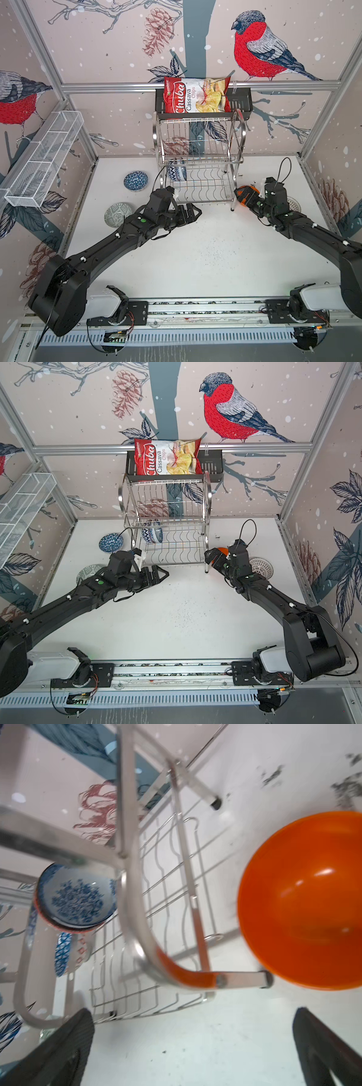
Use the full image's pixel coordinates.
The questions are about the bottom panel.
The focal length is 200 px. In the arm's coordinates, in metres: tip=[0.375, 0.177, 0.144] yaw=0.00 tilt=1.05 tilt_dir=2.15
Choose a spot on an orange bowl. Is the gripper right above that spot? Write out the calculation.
Orange bowl: at (337, 899)
Going straight down, the gripper lands at: (291, 999)
Error right in the image: about 0.053 m
Error up in the image: about 0.072 m
Image right, in the arm's axes = (cos(yaw), sin(yaw)) = (cos(0.00), sin(0.00)) = (1.000, 0.000)
Image up, in the arm's axes = (-sin(yaw), cos(yaw)) = (0.000, 1.000)
Move = error right * image right + error up * image up = 0.053 * (1.000, 0.000) + 0.072 * (0.000, 1.000) = (0.053, 0.072) m
Goal = tip + move = (0.375, 0.177) + (0.053, 0.072) = (0.428, 0.249) m
Length of the move = sqrt(0.053^2 + 0.072^2) = 0.089 m
Lined up (within 0.02 m)? 0.089 >= 0.02, so no
